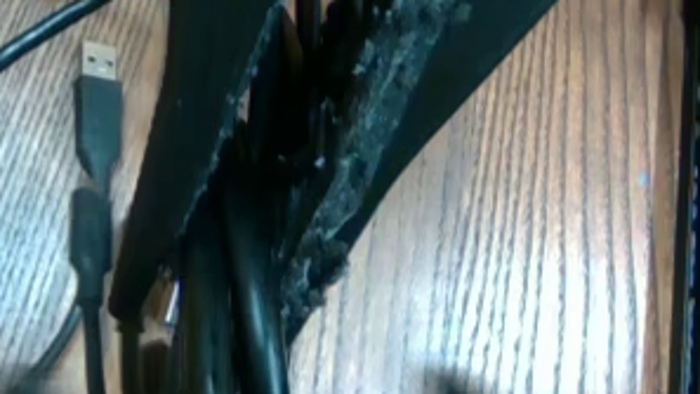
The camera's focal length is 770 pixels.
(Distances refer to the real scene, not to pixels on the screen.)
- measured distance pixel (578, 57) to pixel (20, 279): 219 mm.
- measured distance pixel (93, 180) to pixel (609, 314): 184 mm.
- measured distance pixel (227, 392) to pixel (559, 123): 235 mm.
